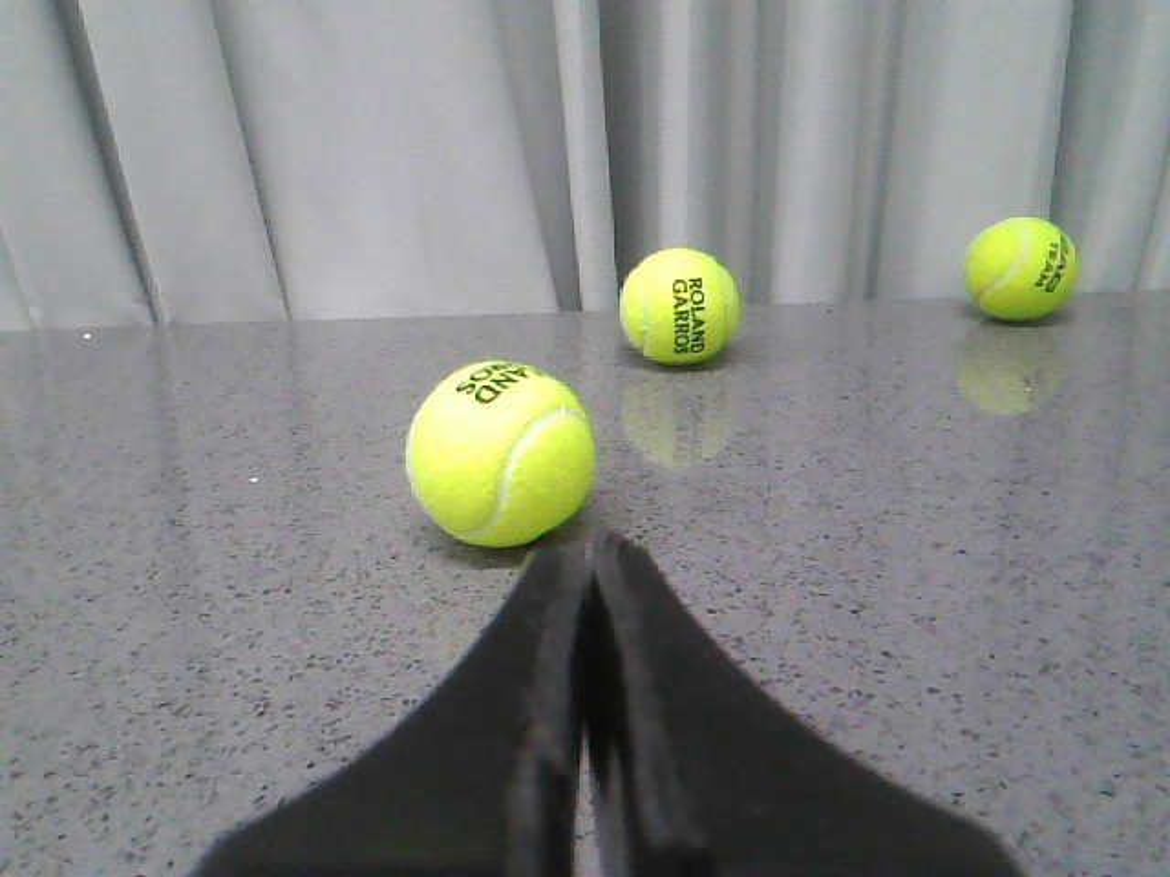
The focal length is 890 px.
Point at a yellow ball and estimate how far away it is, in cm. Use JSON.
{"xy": [501, 437], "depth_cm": 30.2}
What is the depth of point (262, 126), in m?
0.623
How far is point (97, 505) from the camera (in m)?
0.391
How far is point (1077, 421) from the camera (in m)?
0.422
